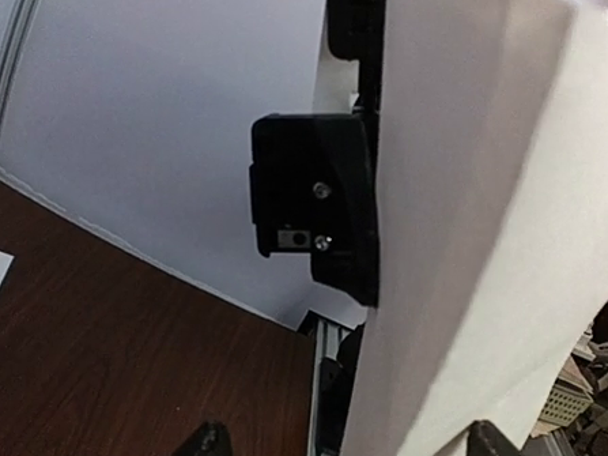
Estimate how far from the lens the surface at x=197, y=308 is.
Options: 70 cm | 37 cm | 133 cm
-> 70 cm
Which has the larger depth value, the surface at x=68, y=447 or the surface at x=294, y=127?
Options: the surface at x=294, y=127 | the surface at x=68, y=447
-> the surface at x=68, y=447
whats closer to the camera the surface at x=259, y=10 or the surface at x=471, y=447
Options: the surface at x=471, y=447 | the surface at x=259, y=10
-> the surface at x=471, y=447
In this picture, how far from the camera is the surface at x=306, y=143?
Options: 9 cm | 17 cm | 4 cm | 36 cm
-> 17 cm
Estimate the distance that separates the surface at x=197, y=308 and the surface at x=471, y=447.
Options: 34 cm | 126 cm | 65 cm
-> 65 cm
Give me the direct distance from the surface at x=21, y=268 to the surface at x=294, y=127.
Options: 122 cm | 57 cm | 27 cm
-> 57 cm
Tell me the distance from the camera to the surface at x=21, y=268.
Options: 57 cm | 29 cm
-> 57 cm
